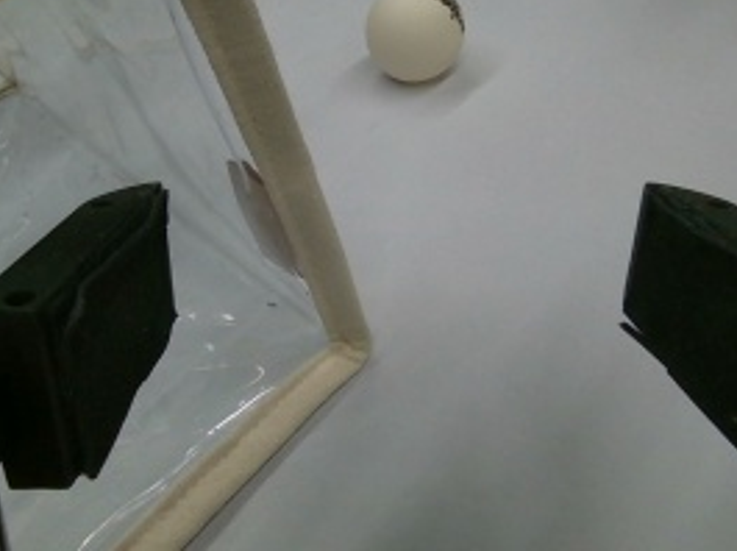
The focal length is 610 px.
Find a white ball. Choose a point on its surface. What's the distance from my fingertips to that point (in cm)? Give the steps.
Where the fingertips would meet: at (413, 228), depth ≈ 11.2 cm
White ball: at (412, 18), depth ≈ 22.7 cm
Forward = object depth − fingertip depth = 22.7 − 11.2 = 11.5 cm
Right of the fingertips ≈ 1.0 cm
Down from the fingertips ≈ -7.7 cm
Total distance = √(forward² + right² + down²) = √(11.5² + 1.0² + (-7.7)²) = 13.9 cm
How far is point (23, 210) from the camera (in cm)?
22.8
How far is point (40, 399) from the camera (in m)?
0.07
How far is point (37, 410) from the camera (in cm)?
6.8
